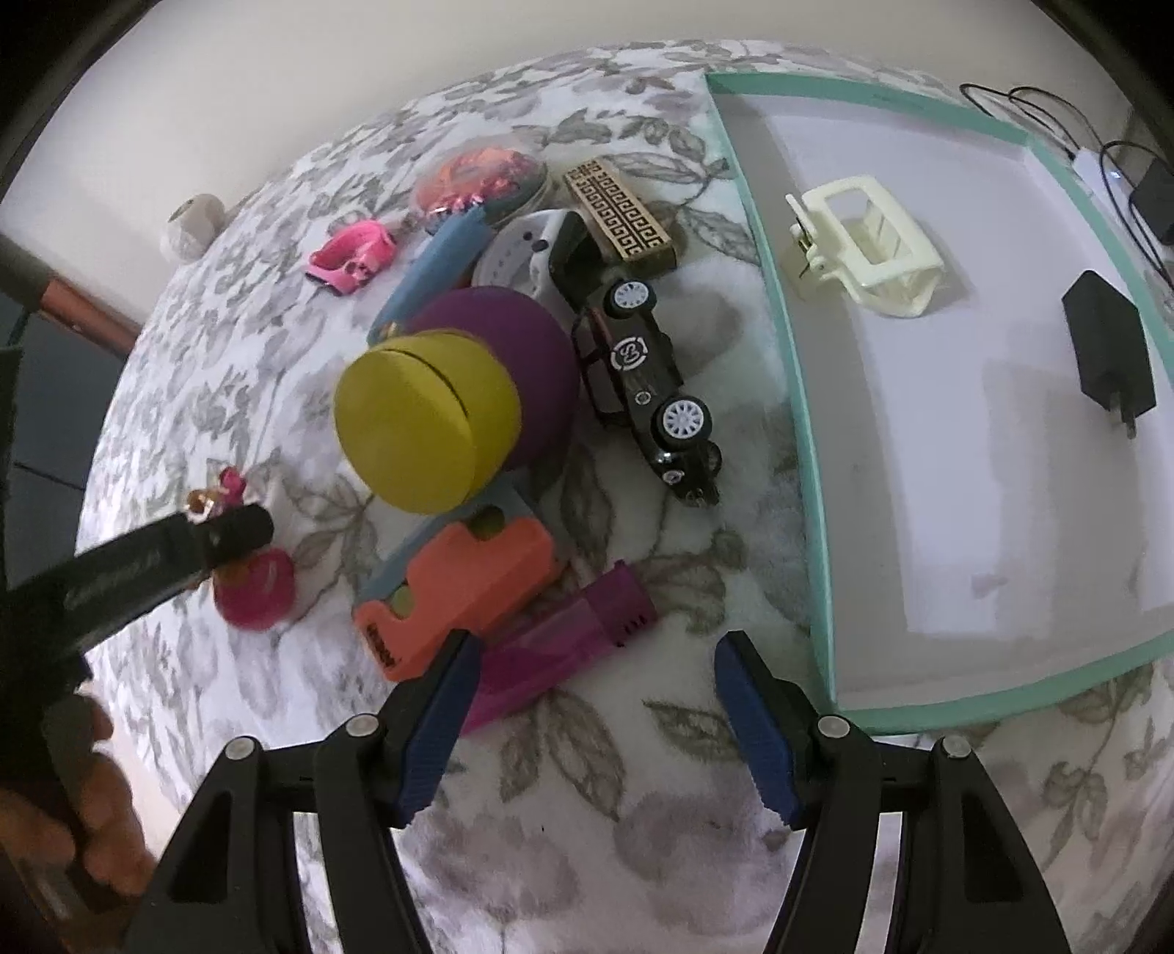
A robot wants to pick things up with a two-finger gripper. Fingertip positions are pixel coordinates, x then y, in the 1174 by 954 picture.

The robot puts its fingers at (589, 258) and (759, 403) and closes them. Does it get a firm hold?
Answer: No

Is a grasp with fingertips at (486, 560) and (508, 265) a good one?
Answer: Yes

